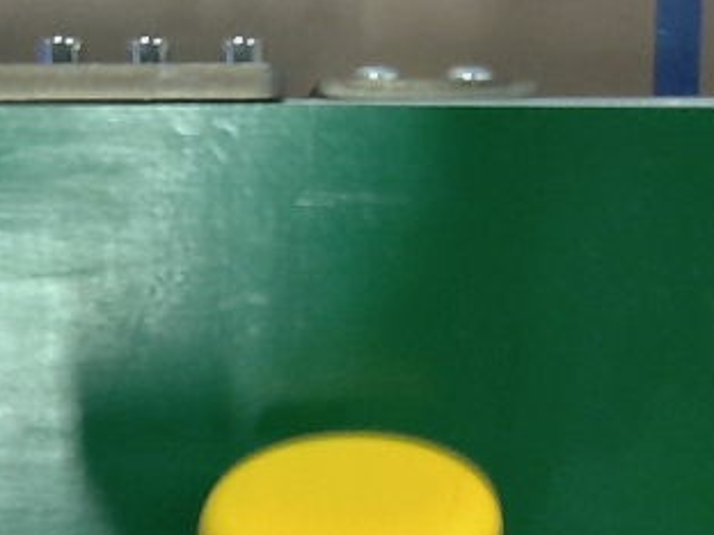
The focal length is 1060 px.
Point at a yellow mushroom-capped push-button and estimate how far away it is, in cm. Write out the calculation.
Location: (367, 522)
Endpoints: (199, 531), (501, 515)
Apparent size = √((501 - 199)² + (531 - 515)²) = 302 px
True size ≈ 4.0 cm
Depth = focal length × true size / apparent size = 1060 × 4.0 / 302 = 14.0 cm
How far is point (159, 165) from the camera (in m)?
0.16
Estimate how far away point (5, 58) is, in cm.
22.9
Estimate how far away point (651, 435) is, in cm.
16.9
